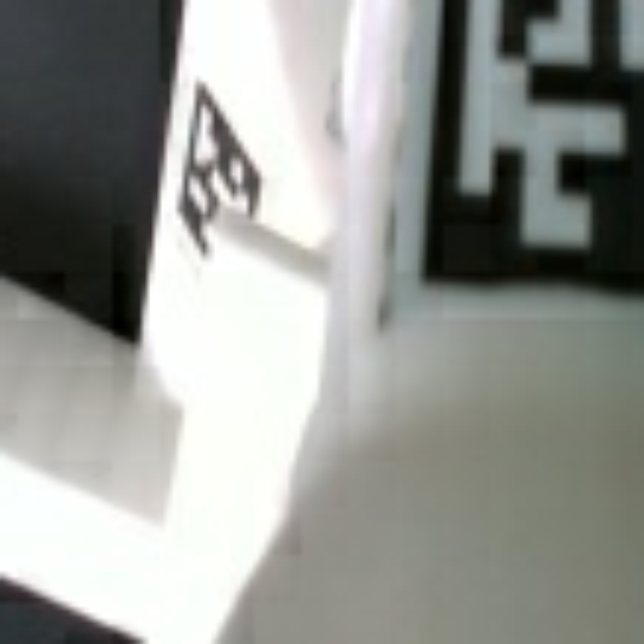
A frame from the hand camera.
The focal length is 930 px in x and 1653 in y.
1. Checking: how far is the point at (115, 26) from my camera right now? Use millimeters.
204
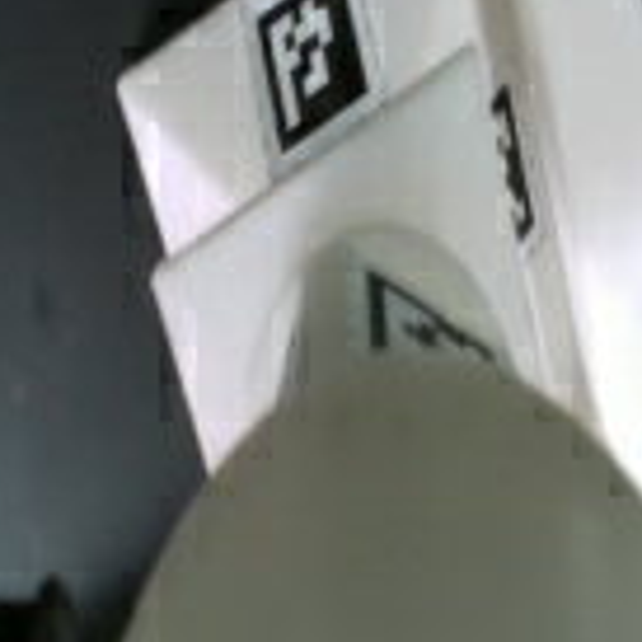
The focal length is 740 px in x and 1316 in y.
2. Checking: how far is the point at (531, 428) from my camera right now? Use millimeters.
65
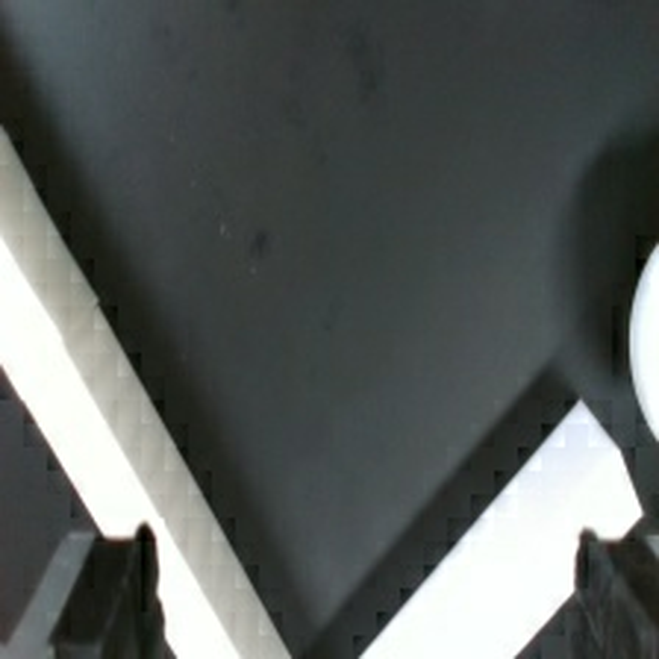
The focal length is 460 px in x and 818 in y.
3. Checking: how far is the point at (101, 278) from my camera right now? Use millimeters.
197
